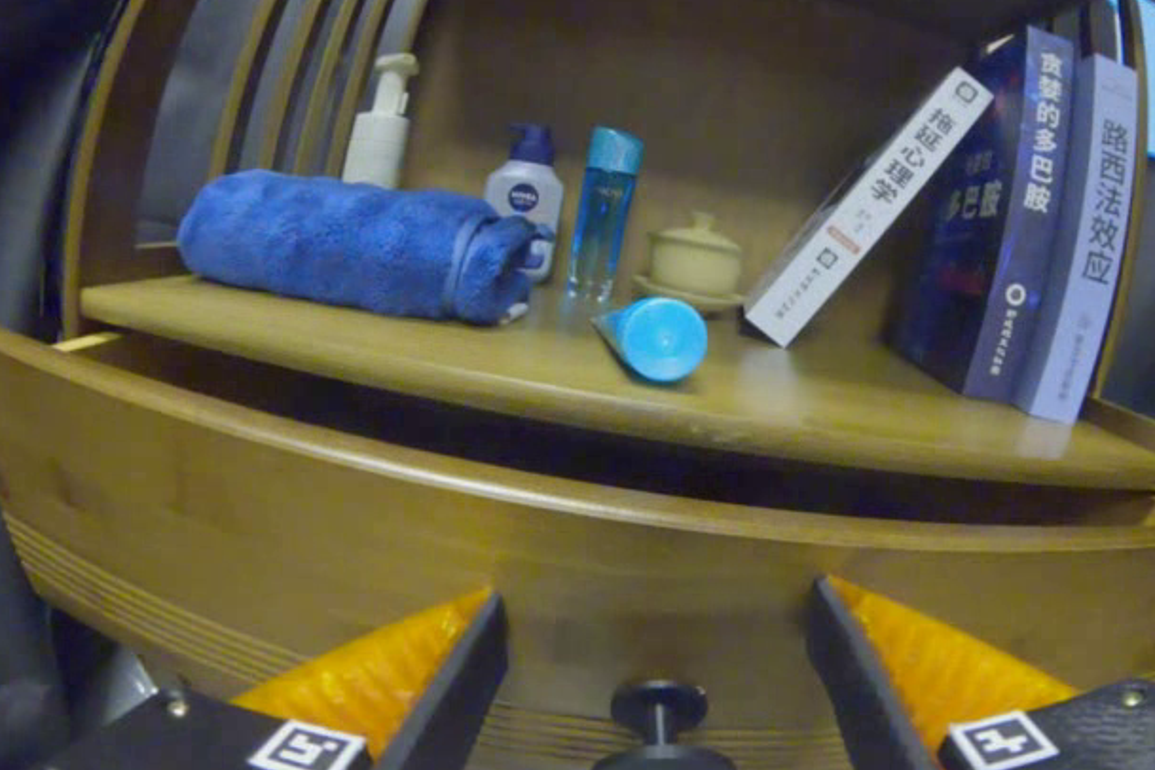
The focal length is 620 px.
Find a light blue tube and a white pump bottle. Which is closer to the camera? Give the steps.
Light blue tube: at (653, 336), depth ~ 21.4 cm
White pump bottle: at (380, 128), depth ~ 39.4 cm
Depths: 21.4 < 39.4
Closer to the camera: light blue tube
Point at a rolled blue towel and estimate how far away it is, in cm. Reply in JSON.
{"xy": [353, 245], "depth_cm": 23.7}
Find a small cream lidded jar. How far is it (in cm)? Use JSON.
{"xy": [693, 260], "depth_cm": 42.1}
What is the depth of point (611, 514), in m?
0.141
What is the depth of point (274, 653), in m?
0.143
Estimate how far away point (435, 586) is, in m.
0.141
